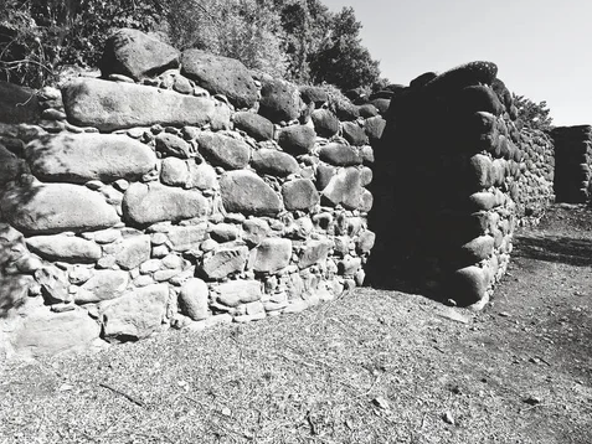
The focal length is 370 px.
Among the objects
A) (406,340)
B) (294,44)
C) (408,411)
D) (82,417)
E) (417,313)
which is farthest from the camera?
(294,44)

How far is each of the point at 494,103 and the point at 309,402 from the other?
3309 mm

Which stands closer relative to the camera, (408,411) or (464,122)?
(408,411)

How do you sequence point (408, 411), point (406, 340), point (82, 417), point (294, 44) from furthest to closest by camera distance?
point (294, 44), point (406, 340), point (408, 411), point (82, 417)

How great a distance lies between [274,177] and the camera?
9.82 feet

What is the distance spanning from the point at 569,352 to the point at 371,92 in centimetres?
307

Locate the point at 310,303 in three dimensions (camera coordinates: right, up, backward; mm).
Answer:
(133, -731, -3324)

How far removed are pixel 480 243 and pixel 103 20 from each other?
23.1ft

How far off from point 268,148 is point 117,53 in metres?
1.21

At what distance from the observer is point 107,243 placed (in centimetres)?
226

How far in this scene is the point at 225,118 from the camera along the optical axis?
2.69 m

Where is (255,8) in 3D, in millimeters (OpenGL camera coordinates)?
(-1238, 6452, -11053)

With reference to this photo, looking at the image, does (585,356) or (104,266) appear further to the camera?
(585,356)

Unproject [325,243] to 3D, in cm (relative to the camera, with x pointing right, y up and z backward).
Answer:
(27, -20, -341)

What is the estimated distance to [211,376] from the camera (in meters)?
2.08

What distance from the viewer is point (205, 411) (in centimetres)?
181

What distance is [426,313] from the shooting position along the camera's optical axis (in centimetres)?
338

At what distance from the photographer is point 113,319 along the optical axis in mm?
2288

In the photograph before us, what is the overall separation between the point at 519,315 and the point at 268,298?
104 inches

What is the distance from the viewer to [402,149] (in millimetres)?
4210

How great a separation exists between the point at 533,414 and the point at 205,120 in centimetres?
271

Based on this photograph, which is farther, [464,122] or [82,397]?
[464,122]

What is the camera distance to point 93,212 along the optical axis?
2.18 m
